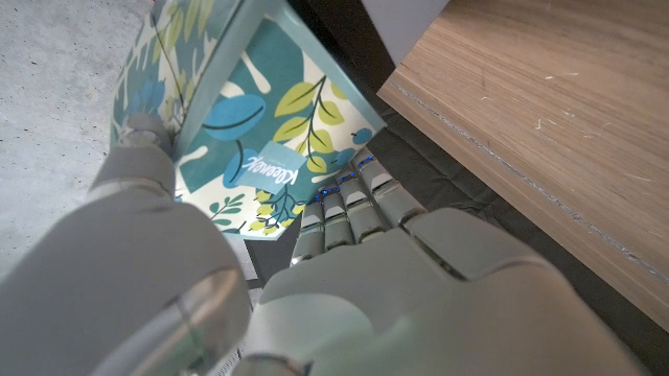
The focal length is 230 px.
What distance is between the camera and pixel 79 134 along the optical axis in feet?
2.333

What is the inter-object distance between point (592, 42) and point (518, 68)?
5.7cm

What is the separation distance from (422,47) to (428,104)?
18.3 centimetres

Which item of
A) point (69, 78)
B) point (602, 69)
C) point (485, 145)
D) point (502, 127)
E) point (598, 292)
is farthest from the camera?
point (69, 78)

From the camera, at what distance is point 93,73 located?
0.642 m

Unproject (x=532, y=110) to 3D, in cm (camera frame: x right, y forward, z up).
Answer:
(17.5, 20.1, 6.6)

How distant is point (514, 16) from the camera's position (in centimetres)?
14.0

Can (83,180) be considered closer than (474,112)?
No

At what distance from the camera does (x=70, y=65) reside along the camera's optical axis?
60.8cm

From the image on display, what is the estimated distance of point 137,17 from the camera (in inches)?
24.42

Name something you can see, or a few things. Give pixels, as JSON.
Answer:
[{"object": "box", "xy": [251, 136]}]

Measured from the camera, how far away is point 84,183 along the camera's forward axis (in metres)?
0.805

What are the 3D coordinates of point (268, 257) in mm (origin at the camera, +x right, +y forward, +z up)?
(-259, 989, -248)

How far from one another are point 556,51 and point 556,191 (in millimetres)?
234

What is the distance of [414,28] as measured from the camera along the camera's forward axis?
15.0 centimetres

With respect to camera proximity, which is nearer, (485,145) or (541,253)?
(485,145)

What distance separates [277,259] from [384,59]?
0.901 metres

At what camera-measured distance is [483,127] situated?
317 millimetres
